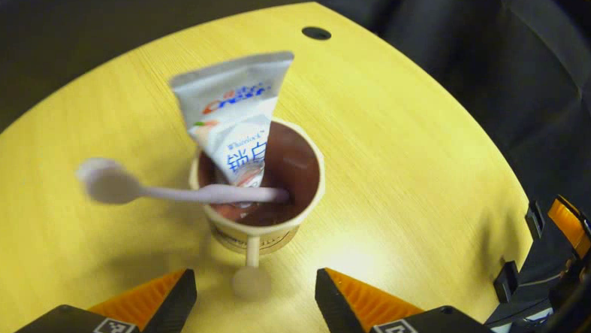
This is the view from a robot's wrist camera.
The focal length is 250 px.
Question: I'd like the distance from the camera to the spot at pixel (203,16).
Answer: It's 30.9 cm away.

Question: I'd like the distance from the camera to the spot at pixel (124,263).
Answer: It's 17.3 cm away.

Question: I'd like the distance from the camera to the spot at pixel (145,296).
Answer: It's 8.8 cm away.

